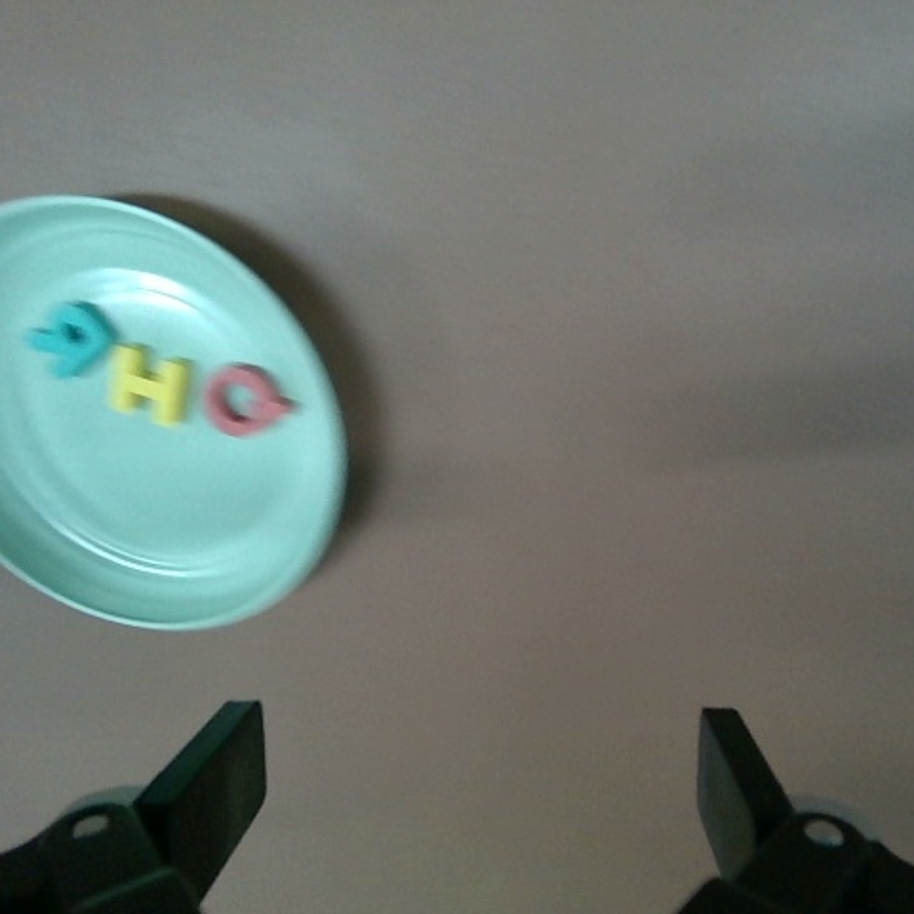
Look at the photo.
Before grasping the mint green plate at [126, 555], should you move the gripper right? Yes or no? no
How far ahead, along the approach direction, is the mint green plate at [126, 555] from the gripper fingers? The mint green plate at [126, 555] is 8.0 in ahead.
